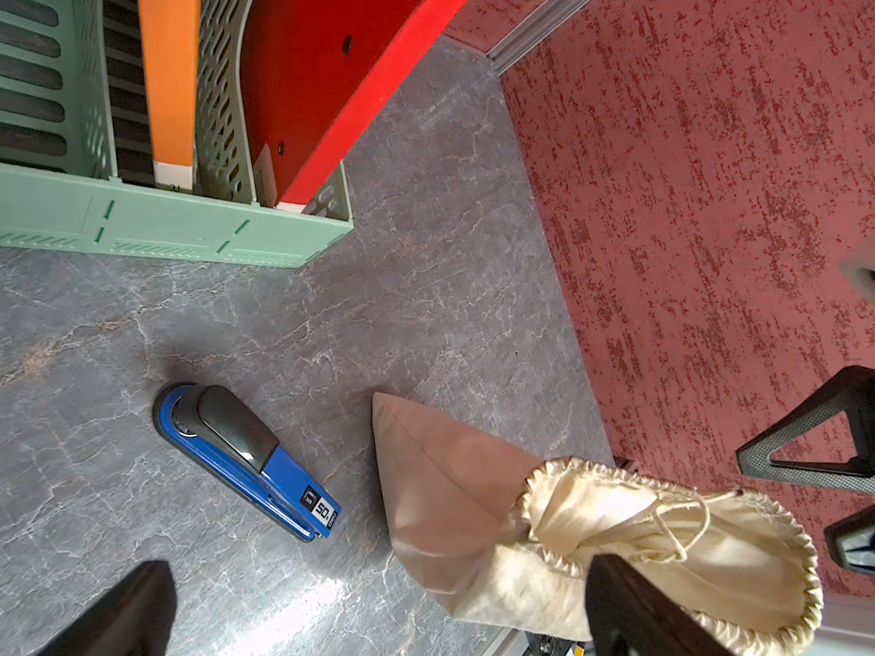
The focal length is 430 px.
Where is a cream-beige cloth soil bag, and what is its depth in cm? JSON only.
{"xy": [742, 556], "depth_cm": 21.7}
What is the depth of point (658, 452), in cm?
74.8
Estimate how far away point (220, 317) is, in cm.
34.6
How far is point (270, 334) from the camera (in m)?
0.371
